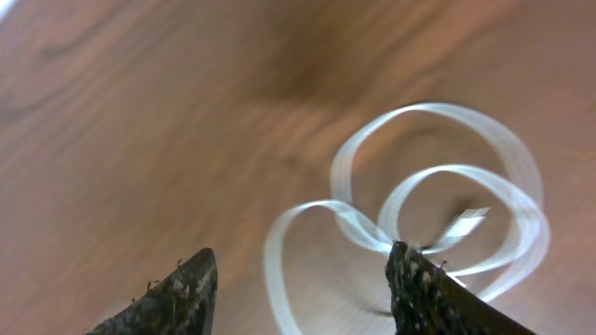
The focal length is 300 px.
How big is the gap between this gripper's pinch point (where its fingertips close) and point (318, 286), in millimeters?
145

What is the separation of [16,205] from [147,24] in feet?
0.72

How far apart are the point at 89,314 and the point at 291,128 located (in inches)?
9.83

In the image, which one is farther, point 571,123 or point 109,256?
point 109,256

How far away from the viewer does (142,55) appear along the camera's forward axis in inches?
10.58

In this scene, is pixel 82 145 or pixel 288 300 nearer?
pixel 288 300

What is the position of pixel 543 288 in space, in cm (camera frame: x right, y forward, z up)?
(16.2, 19.5, -8.0)

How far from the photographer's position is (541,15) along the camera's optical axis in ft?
0.66

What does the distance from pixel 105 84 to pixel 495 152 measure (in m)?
0.33

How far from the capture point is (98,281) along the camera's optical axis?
0.27m

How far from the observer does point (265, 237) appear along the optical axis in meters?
0.24

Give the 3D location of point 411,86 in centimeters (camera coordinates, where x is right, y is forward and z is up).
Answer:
(8.3, 21.7, 5.8)

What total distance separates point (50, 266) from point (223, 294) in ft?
0.58

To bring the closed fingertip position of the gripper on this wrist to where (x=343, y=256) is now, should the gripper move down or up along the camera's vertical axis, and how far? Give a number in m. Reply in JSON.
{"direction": "down", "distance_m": 0.032}

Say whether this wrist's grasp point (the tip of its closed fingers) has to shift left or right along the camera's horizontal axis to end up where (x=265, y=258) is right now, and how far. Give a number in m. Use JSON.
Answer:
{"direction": "left", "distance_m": 0.023}

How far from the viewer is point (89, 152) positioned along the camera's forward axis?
27.8 cm

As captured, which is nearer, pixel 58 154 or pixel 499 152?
pixel 499 152

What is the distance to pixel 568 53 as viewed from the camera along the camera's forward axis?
0.641ft

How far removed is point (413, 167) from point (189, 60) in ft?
0.67

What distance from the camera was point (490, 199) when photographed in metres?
0.20

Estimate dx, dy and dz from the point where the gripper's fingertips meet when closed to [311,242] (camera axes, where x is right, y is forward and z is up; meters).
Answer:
(0.013, 0.136, -0.023)

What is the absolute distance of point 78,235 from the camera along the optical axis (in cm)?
27.8

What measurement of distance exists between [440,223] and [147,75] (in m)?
0.27

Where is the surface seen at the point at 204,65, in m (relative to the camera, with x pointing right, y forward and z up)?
(-0.077, 0.255, 0.085)

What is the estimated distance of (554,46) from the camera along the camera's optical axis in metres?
0.20
